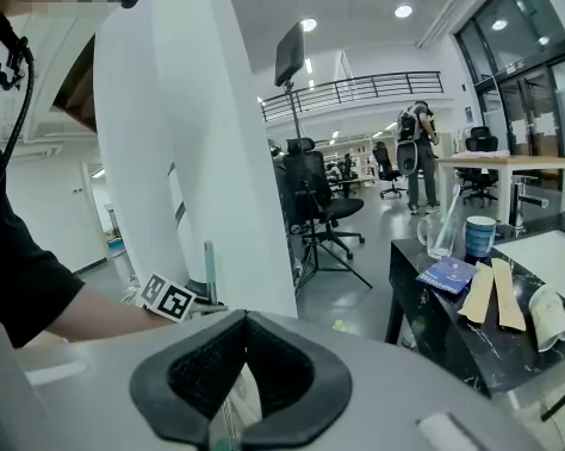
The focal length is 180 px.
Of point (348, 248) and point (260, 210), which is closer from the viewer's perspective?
point (260, 210)

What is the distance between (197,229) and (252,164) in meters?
0.23

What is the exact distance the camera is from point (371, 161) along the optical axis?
5.26 meters

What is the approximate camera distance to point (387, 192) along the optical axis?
12.799 ft

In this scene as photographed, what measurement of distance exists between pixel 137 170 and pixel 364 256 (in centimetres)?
192.5

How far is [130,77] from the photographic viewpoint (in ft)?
2.60

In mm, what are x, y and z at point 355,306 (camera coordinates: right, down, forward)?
(456, 487, 1043)

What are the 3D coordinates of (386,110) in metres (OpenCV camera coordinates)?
(3.245, -3.380, 4.650)

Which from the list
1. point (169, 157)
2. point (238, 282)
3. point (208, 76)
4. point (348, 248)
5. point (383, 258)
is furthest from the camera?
point (348, 248)

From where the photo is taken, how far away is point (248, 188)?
0.40 meters

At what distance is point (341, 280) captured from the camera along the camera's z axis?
1319 mm

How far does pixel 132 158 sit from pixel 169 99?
0.87 metres

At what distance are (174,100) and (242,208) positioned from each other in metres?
0.34

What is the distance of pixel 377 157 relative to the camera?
3566 mm

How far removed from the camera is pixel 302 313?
105.0 cm

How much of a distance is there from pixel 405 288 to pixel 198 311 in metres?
0.51

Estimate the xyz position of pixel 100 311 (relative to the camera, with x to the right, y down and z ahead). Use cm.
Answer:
(-29.8, 15.1, 19.4)

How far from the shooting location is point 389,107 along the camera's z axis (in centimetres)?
461.0

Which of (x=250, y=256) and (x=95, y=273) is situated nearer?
(x=250, y=256)

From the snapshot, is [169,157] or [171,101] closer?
[171,101]

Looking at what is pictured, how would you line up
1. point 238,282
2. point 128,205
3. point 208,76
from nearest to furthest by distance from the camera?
1. point 208,76
2. point 238,282
3. point 128,205

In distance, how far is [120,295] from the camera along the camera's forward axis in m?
1.45

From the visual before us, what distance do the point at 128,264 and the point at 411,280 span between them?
3.49m
